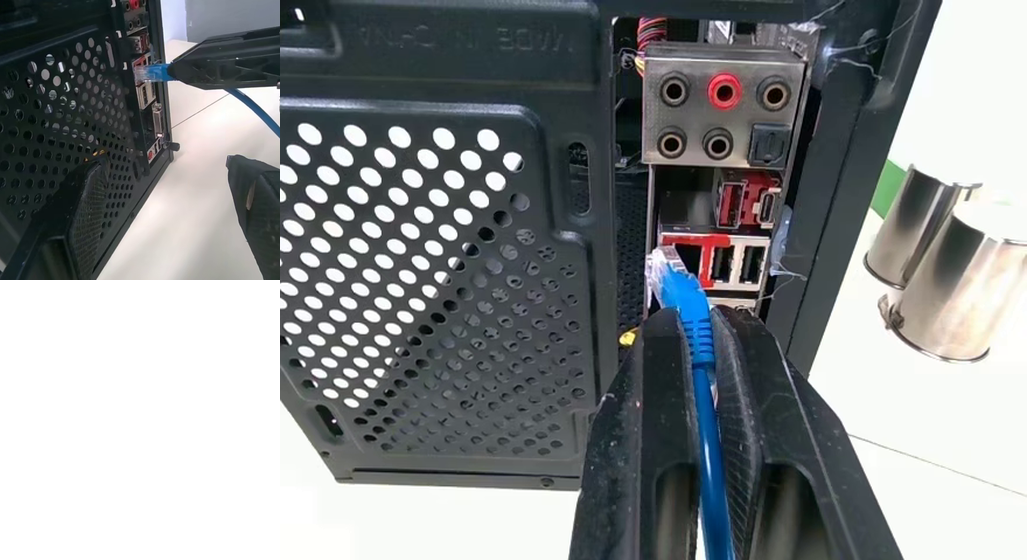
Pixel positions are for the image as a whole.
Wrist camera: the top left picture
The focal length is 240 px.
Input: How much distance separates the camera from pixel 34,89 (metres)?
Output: 0.114 metres.
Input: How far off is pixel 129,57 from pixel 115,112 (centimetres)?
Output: That's roughly 4.1 centimetres.
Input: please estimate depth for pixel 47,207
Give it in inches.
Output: The camera is 2.7 inches from pixel 47,207.
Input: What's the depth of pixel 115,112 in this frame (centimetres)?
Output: I'd estimate 17.6 centimetres.
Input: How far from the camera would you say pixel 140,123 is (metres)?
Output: About 0.205 metres from the camera.
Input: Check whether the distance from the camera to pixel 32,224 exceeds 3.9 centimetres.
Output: Yes
